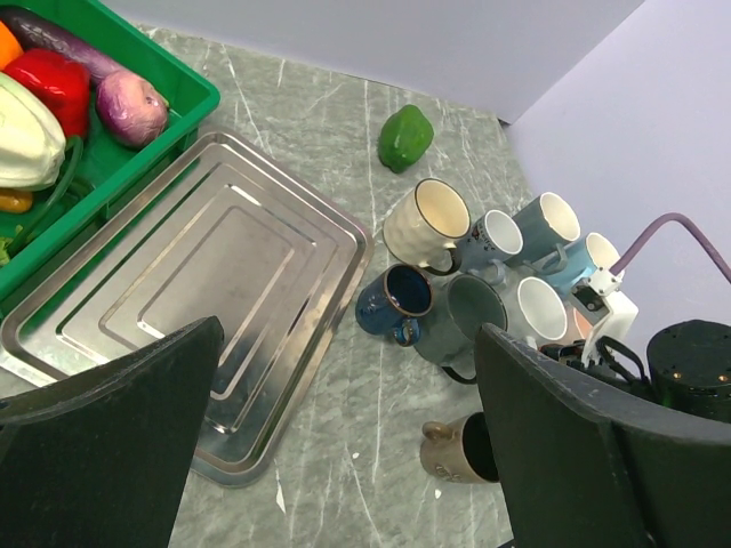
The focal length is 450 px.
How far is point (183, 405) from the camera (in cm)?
11.9
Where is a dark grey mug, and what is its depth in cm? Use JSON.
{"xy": [465, 305], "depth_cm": 56.9}
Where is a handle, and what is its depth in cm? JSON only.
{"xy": [435, 430], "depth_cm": 46.8}
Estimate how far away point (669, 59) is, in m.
0.71
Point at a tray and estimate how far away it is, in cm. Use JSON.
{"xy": [226, 239], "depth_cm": 49.3}
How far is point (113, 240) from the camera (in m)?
0.43
